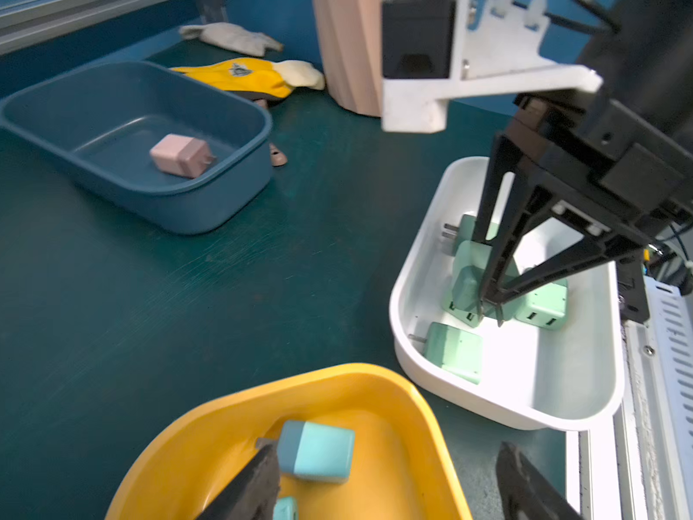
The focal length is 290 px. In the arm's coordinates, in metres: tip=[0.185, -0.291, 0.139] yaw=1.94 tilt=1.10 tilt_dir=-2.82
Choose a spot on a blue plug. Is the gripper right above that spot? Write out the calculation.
Blue plug: pixel (314, 452)
Going straight down, the gripper lands at: (373, 471)
Offset right in the image ≈ -0.035 m
Offset up in the image ≈ 0.007 m
Image right, in the arm's axes = (cos(yaw), sin(yaw)) = (cos(1.94), sin(1.94)) = (-0.361, 0.933)
Image up, in the arm's axes = (-sin(yaw), cos(yaw)) = (-0.933, -0.361)
Move = offset right · image right + offset up · image up = -0.035 · (-0.361, 0.933) + 0.007 · (-0.933, -0.361) = (0.006, -0.035) m
Goal = tip + move = (0.185, -0.291) + (0.006, -0.035) = (0.191, -0.326) m
Distance to move = √(0.006² + (-0.035)²) = 0.036 m
Lined up (within 0.02 m)? 0.036 ≥ 0.02, so no
